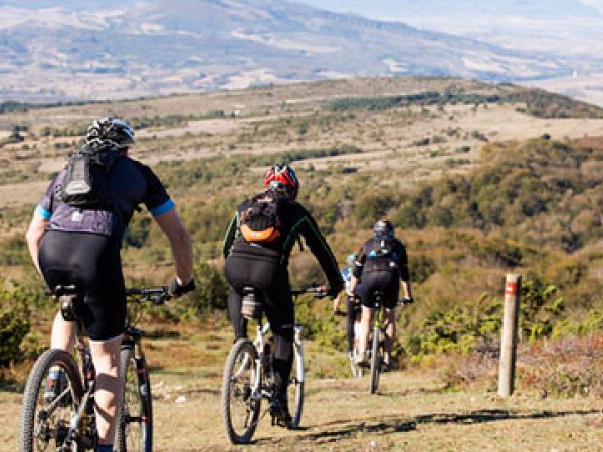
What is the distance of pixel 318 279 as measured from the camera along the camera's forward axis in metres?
63.3

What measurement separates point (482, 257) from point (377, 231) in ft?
168

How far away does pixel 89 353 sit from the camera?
1022cm

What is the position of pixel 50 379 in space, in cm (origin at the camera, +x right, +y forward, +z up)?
(-131, 974, -80)

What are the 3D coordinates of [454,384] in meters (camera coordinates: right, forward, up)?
(1.83, 22.29, -1.89)

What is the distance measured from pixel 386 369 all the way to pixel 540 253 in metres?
54.3

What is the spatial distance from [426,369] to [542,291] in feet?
14.7

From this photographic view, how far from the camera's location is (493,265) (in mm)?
72024

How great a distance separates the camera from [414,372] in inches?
1033

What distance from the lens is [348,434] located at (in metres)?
14.7

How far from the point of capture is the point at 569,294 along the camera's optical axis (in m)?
53.1

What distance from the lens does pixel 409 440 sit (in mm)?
14096

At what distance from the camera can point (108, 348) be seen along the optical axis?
998cm

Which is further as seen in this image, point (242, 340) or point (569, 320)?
point (569, 320)

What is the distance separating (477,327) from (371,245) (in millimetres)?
7974

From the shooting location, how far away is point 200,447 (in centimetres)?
1361

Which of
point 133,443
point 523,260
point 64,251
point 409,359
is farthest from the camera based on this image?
point 523,260

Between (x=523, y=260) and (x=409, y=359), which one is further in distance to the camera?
(x=523, y=260)

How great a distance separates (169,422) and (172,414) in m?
1.33

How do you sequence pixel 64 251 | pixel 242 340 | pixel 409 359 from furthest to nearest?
pixel 409 359, pixel 242 340, pixel 64 251

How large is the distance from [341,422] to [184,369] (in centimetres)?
1478

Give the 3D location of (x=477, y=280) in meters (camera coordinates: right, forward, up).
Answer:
(5.28, 55.80, -1.64)

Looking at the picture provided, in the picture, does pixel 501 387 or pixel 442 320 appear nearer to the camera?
pixel 501 387
